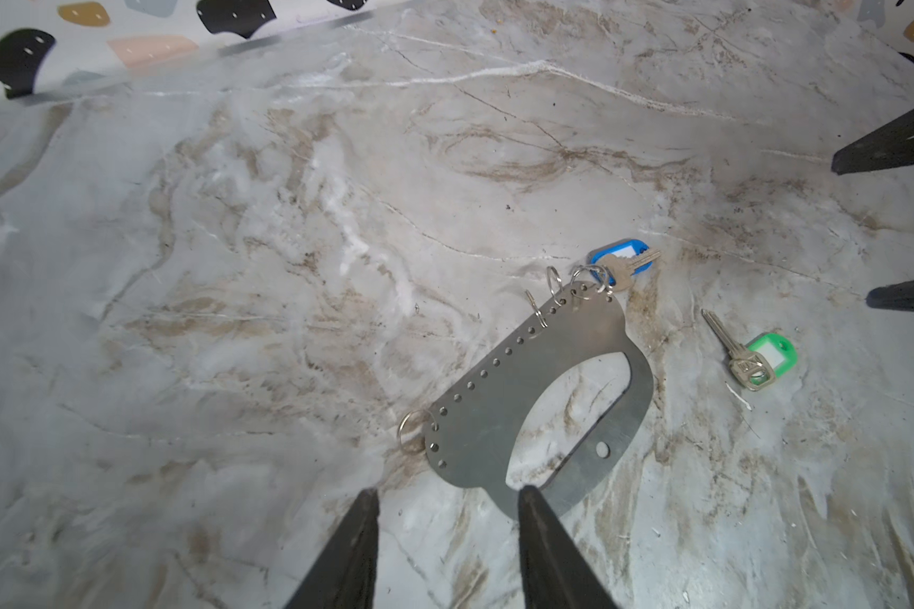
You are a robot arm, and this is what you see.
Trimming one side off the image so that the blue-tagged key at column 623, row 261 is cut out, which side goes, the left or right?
Right

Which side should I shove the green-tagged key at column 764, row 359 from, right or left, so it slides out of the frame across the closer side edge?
Left

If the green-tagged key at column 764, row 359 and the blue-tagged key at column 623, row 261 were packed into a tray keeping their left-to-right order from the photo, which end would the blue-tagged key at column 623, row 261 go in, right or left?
Left

